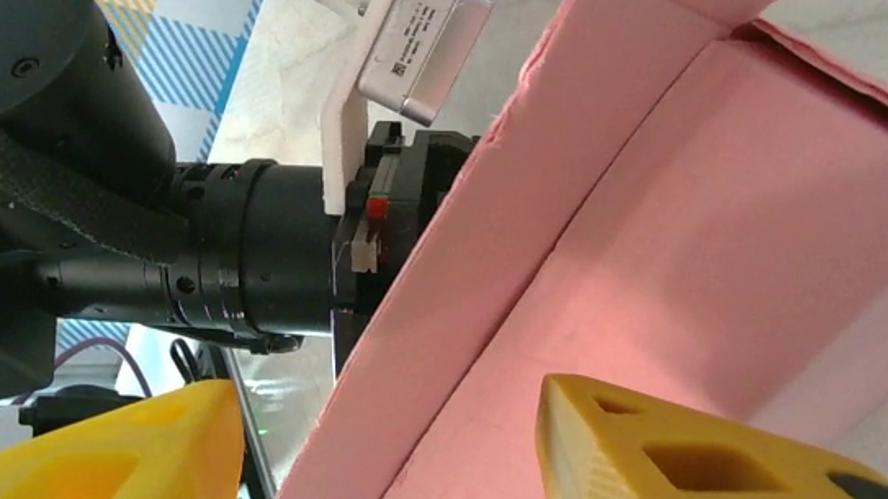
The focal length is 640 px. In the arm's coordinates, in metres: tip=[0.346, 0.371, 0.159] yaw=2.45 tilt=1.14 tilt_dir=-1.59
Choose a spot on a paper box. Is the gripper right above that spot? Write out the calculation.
Paper box: pixel (672, 224)
Spot straight below the gripper: (819, 399)
Error right in the image ≈ 0.027 m (as if seen from straight overhead; perspective puts the point's pixel left of the landing spot)
Error up in the image ≈ 0.027 m
Image right, in the arm's axes = (cos(yaw), sin(yaw)) = (cos(2.45), sin(2.45)) = (-0.770, 0.638)
Image up, in the arm's axes = (-sin(yaw), cos(yaw)) = (-0.638, -0.770)
Move = error right × image right + error up × image up = 0.027 × (-0.770, 0.638) + 0.027 × (-0.638, -0.770) = (-0.038, -0.004) m
Target = tip + move = (0.346, 0.371) + (-0.038, -0.004) = (0.308, 0.367) m
Length of the move = √((-0.038)² + (-0.004)²) = 0.038 m
Lined up (within 0.02 m)? 0.038 ≥ 0.02, so no
